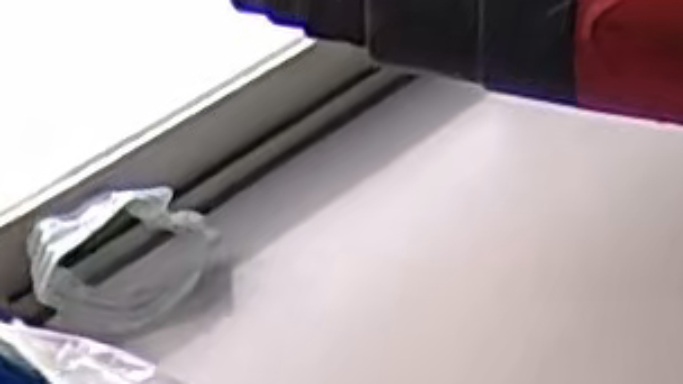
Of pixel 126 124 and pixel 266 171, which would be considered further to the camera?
pixel 126 124

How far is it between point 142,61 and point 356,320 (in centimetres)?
25.8

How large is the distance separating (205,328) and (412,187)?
174mm

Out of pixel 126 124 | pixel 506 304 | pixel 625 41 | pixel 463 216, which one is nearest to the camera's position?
pixel 625 41

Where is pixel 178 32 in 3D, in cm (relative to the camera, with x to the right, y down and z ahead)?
(-11.7, -11.5, 102.0)

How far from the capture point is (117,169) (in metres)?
0.889

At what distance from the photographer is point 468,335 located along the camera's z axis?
33.65 inches

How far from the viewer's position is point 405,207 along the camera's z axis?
96.9 cm

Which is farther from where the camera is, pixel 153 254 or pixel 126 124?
pixel 126 124

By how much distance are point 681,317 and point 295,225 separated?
1.113 feet

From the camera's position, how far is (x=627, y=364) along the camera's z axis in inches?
30.22

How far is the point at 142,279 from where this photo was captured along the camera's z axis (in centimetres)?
90.6

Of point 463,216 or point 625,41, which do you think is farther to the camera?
point 463,216

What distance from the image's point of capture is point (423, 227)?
95.1cm

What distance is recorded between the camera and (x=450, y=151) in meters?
0.971

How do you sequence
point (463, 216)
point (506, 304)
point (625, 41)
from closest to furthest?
1. point (625, 41)
2. point (506, 304)
3. point (463, 216)

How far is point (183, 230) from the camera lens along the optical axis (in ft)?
2.945

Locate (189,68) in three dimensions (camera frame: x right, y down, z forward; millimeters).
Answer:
(-115, -94, 1073)

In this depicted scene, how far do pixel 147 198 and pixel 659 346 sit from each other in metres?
0.329

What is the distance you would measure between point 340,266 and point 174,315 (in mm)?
118

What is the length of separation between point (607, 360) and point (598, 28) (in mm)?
406

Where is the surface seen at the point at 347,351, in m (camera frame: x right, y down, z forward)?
(0.004, 0.101, 0.888)

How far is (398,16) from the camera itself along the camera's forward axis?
43.8 cm
